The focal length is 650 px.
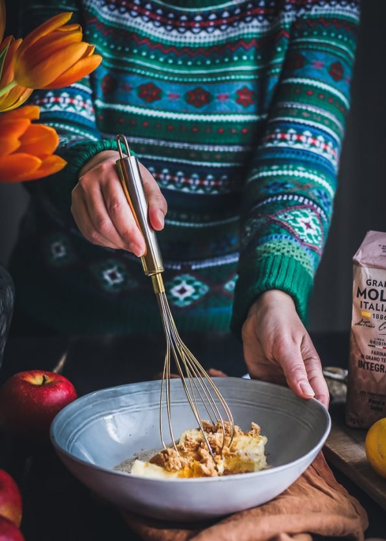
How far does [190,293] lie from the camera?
3.89ft

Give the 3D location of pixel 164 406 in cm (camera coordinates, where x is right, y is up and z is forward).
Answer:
(-3, -16, 74)

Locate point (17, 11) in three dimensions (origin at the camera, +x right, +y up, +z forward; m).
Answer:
(-0.34, 0.50, 1.27)

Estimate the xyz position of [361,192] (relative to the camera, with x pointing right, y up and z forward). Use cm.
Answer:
(46, 21, 176)

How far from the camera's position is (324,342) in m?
1.05

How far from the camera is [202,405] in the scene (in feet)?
2.47

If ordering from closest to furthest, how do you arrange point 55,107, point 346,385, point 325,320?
point 346,385
point 55,107
point 325,320

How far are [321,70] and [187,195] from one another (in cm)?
30

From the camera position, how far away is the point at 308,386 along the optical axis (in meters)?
0.68

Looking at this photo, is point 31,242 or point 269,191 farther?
point 31,242

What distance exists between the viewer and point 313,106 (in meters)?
1.04

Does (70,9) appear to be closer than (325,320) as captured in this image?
Yes

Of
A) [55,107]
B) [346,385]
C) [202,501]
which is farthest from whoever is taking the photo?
[55,107]

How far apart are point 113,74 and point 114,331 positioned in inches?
18.3

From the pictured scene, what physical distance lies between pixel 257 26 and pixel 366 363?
642mm

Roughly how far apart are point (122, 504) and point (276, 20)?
2.82 feet

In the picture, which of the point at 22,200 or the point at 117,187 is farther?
the point at 22,200

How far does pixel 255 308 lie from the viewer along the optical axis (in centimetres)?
82

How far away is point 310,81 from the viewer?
3.47ft

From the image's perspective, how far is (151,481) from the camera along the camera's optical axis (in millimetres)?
506

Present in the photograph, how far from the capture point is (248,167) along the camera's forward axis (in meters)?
1.16

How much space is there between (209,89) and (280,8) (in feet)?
0.58

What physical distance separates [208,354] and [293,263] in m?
0.24
